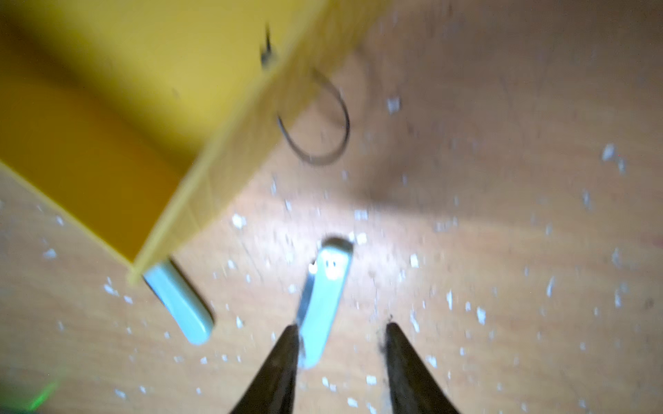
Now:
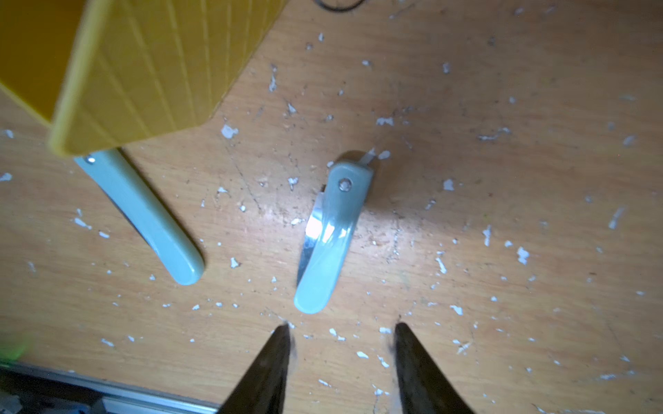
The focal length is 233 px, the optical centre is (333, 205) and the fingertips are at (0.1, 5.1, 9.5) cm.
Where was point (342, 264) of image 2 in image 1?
[332, 323]
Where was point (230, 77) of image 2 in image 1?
[241, 187]
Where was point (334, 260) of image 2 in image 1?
[325, 320]
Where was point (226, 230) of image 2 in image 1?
[233, 296]
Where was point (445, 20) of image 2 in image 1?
[401, 148]
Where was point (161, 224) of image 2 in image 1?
[179, 292]
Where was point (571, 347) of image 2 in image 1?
[534, 394]
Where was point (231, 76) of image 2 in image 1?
[242, 183]
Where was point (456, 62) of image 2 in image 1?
[412, 174]
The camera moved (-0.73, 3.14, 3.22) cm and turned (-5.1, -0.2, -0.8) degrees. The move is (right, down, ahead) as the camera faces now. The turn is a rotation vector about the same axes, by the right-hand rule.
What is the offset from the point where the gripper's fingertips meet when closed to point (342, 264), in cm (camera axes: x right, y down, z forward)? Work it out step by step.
Match in image 1: (332, 323)
Lens distortion: small, but non-square pixels can throw off triangulation
Estimated depth ≈ 14.7 cm
Right of the camera ≈ 0.6 cm
Down from the camera ≈ 3.5 cm
From the fingertips = (right, down, depth) - fingertips = (0.6, 3.5, 14.7) - (0.1, 5.1, 9.5) = (0.5, -1.6, 5.2) cm
Between the fingers? no
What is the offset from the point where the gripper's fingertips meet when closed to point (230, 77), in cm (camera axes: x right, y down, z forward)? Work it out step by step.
Match in image 1: (241, 187)
Lens distortion: small
Corrected for the turn = (241, 187) rotated by (5.1, 0.2, 0.8) degrees = (241, 165)
Shift in y = 165 - 77 = 88 px
Pixels from centre = 165 - 205 = -40 px
Depth = (focal length × move down - pixels from centre × move ahead) / shift = (233 × 3.14 - (-40) × 3.22) / 88 = (731.62 - (-128.8)) / 88 = 860.42 / 88 = 9.8 cm
Right of the camera ≈ -4.4 cm
Down from the camera ≈ -5.1 cm
From the fingertips = (right, down, depth) - fingertips = (-4.4, -5.1, 9.8) - (0.1, 5.1, 9.5) = (-4.5, -10.2, 0.3) cm
Between the fingers? no
